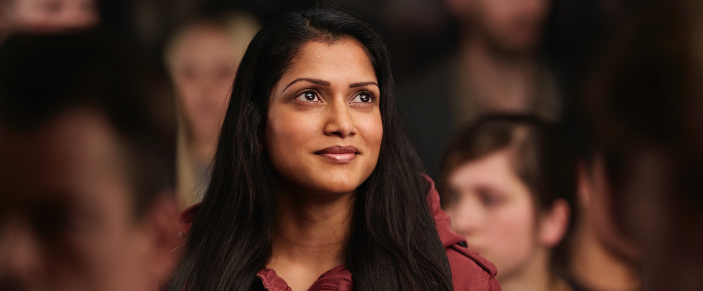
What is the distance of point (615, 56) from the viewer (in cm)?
573

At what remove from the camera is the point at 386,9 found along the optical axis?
596 cm

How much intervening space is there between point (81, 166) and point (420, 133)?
192 centimetres

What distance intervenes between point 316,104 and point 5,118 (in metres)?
3.70

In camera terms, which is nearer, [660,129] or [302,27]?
[302,27]

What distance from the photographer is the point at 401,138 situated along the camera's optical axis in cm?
307

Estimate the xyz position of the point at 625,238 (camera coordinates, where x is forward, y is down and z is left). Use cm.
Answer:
(559, 50, -148)

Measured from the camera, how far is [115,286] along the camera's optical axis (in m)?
5.79

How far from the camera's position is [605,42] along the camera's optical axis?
575 centimetres

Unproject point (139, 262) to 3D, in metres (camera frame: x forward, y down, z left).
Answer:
(5.82, 0.66, 1.19)

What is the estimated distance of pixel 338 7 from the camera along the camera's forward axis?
11.5ft

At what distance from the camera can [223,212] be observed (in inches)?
113

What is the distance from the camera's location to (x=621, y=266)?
5.64 meters

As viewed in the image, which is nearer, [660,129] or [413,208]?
[413,208]

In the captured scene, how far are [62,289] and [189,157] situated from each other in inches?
40.4

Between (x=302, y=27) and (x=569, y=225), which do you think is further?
(x=569, y=225)

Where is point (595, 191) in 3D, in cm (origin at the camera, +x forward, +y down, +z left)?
(579, 26, -136)

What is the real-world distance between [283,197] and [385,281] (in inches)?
16.0

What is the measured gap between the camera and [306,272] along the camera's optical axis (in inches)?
113

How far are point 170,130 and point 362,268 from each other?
137 inches

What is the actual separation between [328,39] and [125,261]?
3.41 metres
